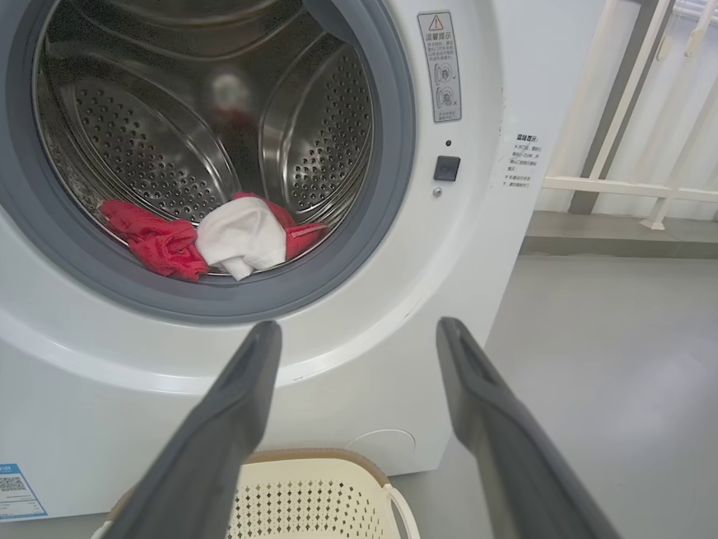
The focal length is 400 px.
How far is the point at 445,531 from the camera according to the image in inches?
20.62

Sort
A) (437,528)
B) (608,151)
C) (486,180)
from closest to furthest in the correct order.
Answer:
(486,180)
(437,528)
(608,151)

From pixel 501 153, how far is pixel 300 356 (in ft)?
0.911

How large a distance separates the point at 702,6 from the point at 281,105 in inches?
59.75

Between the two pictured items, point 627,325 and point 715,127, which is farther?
point 715,127

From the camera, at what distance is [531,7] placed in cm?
29.7

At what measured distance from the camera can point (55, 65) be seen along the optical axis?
556 mm

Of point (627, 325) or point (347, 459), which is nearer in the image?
point (347, 459)

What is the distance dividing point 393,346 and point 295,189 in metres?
0.361

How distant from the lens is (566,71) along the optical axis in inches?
12.85

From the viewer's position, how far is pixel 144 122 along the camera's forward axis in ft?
2.008

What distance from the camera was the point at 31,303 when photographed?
0.335m

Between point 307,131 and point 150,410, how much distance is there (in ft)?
1.502

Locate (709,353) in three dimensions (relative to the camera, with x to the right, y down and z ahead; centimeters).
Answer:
(88.7, 21.0, 97.4)

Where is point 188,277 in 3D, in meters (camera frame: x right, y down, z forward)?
(-0.175, 0.008, 0.410)

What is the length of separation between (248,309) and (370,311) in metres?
0.123

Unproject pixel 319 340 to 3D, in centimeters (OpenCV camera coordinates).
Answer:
(-4.2, 7.6, 42.2)

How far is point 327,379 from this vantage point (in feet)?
1.403

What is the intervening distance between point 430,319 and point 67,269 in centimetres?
33.4

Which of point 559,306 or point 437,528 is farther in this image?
point 559,306

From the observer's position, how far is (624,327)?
3.422 feet

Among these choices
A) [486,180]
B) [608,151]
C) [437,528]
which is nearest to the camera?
[486,180]

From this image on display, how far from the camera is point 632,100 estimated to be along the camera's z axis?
4.601ft
